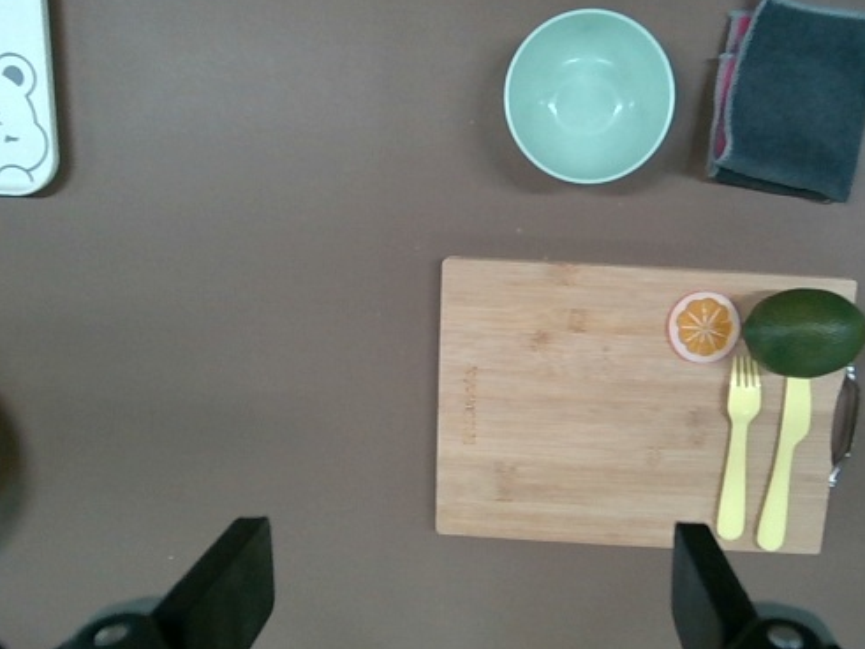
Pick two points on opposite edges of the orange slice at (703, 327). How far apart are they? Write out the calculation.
True span ≈ 5.8 cm
Edges: (703, 291), (703, 362)
Span in pixels = 362 - 291 = 71 px
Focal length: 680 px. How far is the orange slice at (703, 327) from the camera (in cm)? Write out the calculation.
Distance from the camera = focal length * true span / span in pixels = 680 * 5.8 / 71 = 55.5 cm
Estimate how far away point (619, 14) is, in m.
0.53
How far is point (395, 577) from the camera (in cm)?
60.9
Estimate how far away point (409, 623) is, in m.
0.62
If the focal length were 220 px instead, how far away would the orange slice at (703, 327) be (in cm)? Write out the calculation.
Distance from the camera = focal length * true span / span in pixels = 220 * 5.8 / 71 = 18.0 cm
